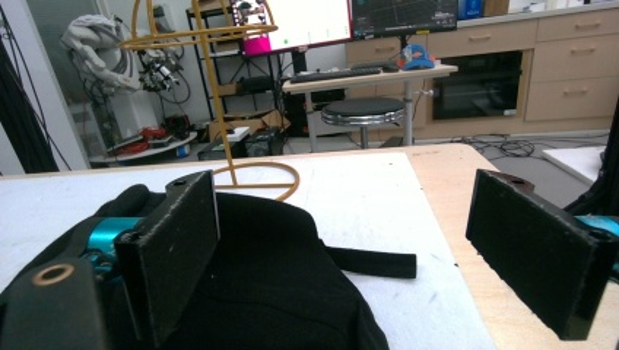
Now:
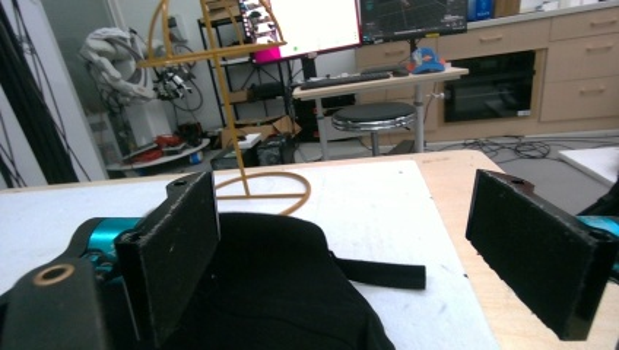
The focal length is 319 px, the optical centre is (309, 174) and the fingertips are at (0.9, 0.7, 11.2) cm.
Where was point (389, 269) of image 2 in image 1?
[379, 257]
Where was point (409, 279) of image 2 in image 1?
[399, 268]
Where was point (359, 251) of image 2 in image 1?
[349, 240]
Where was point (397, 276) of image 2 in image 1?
[387, 264]
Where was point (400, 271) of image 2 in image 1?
[390, 260]
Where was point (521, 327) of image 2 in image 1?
[511, 315]
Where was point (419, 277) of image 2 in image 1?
[410, 266]
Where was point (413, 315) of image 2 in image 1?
[404, 304]
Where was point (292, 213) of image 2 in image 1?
[281, 201]
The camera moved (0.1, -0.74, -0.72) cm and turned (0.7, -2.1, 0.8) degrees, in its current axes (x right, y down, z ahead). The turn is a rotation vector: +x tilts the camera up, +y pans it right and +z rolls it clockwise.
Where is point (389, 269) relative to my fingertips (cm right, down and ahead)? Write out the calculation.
Match in image 1: (379, 257)
Lens distortion: small
Corrected for the turn = (379, 257) rotated by (-0.7, 2.1, -0.8) degrees = (393, 261)
Parallax in y = 261 − 269 = -8 px, too small to triangulate
Estimated depth ≈ 22.5 cm
Right of the camera = (x − centre x) × depth ÷ focal length = (389 − 309) × 22.5 ÷ 319 = 5.6 cm
Down from the camera = (y − centre y) × depth ÷ focal length = (269 − 174) × 22.5 ÷ 319 = 6.7 cm
From the fingertips = (right, down, depth) − fingertips = (5.6, 6.7, 22.5) − (0.9, 0.7, 11.2) = (4.7, 6.0, 11.3) cm
Between the fingers? no
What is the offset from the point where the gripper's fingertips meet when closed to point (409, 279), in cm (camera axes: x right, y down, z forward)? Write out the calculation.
Match in image 1: (399, 268)
Lens distortion: small
Corrected for the turn = (399, 268) rotated by (-0.7, 2.1, -0.8) degrees = (413, 272)
Parallax in y = 272 − 279 = -7 px, too small to triangulate
Estimated depth ≈ 22.3 cm
Right of the camera = (x − centre x) × depth ÷ focal length = (409 − 309) × 22.3 ÷ 319 = 7.0 cm
Down from the camera = (y − centre y) × depth ÷ focal length = (279 − 174) × 22.3 ÷ 319 = 7.3 cm
From the fingertips = (right, down, depth) − fingertips = (7.0, 7.3, 22.3) − (0.9, 0.7, 11.2) = (6.1, 6.6, 11.1) cm
Between the fingers? no
